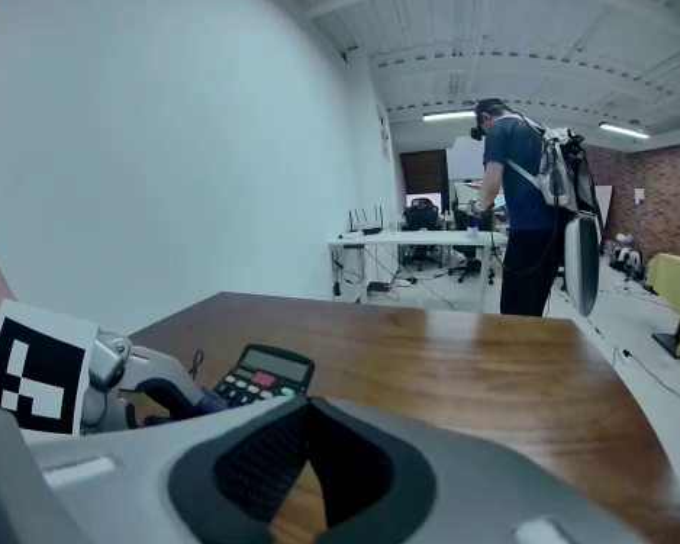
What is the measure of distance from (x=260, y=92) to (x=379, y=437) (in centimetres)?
122.4

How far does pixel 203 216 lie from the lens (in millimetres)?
613

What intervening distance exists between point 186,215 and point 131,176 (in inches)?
7.65

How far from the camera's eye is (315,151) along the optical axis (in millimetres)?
1250

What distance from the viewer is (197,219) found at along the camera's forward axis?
593 mm

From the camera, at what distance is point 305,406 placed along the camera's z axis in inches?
3.50

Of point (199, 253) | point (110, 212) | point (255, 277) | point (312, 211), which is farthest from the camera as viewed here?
point (312, 211)

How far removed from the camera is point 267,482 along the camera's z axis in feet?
0.211

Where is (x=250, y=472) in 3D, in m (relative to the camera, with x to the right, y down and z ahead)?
(-0.031, 0.073, 0.057)

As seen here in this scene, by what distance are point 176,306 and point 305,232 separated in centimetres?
76.1

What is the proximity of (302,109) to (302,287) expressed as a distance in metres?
1.039

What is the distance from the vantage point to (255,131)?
81.1cm

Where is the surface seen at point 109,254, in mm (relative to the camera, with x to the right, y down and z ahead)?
(-550, -54, 361)

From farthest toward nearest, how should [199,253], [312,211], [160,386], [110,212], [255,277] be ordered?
[312,211], [255,277], [199,253], [110,212], [160,386]

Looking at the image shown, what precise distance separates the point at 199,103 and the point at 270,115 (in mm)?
393

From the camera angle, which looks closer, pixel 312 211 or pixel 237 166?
pixel 237 166

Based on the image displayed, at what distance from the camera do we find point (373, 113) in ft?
5.856

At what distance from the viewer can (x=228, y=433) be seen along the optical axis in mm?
59

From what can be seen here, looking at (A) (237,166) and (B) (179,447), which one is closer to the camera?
(B) (179,447)

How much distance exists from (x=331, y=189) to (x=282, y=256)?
698 mm

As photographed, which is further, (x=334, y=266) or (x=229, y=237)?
(x=334, y=266)

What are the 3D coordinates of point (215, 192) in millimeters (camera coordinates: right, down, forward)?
(-412, -277, 649)

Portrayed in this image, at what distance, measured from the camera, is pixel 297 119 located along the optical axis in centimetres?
108.6
